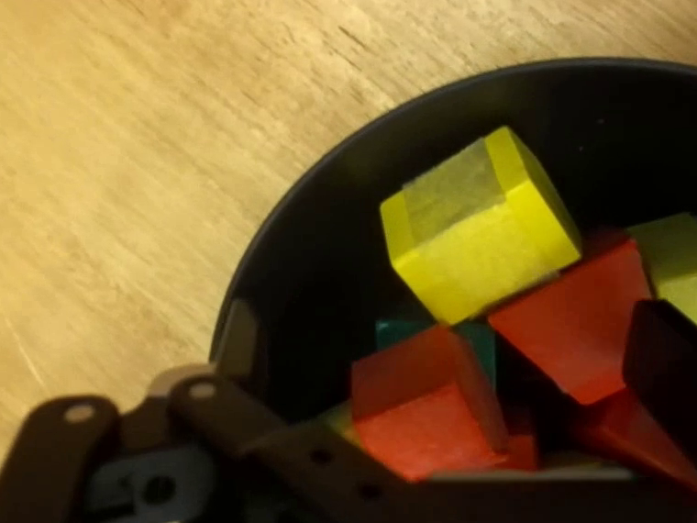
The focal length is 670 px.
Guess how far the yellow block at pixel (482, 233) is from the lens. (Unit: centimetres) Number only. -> 16.0
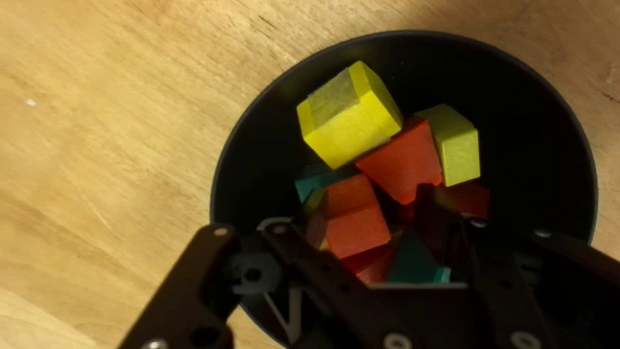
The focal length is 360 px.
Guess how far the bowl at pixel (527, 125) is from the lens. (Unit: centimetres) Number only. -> 16.2
